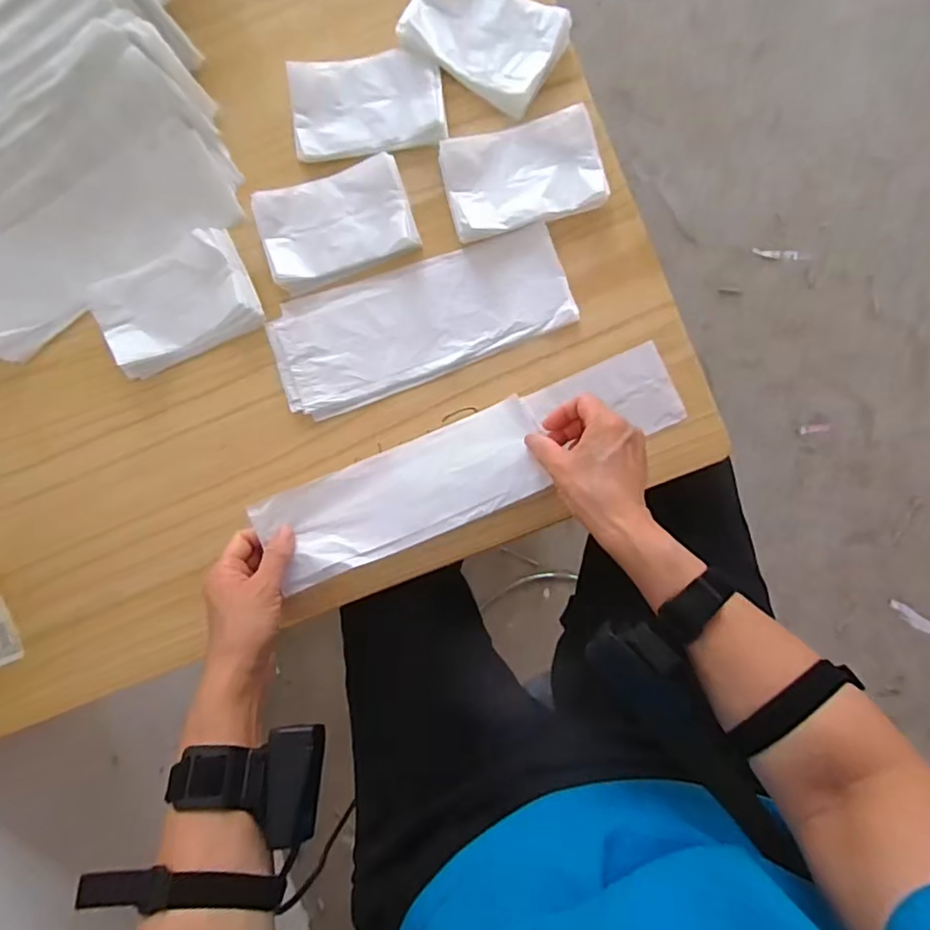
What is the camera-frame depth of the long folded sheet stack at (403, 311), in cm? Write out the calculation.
Edges: (279, 369), (568, 279)
True size across the view ≈ 26.5 cm
Size in pixels = √((568 − 279)² + (369 − 279)²) = 303 px
Focal length ≈ 590 px
Depth = focal length × true size / size in pixels = 590 × 26.5 / 303 = 51.6 cm
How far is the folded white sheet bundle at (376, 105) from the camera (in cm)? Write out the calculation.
Edges: (291, 113), (443, 95)
True size across the view ≈ 13.2 cm
Size in pixels = √((443 − 291)² + (113 − 95)²) = 153 px
Depth = focal length × true size / size in pixels = 590 × 13.2 / 153 = 50.9 cm
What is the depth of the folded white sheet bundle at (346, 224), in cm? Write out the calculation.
Edges: (263, 248), (409, 202)
True size across the view ≈ 13.3 cm
Size in pixels = √((409 − 263)² + (248 − 202)²) = 153 px
Depth = focal length × true size / size in pixels = 590 × 13.3 / 153 = 51.3 cm
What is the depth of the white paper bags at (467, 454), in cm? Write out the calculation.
Edges: (260, 540), (666, 371)
True size across the view ≈ 37.1 cm
Size in pixels = √((666 − 260)² + (540 − 371)²) = 440 px
Depth = focal length × true size / size in pixels = 590 × 37.1 / 440 = 49.7 cm
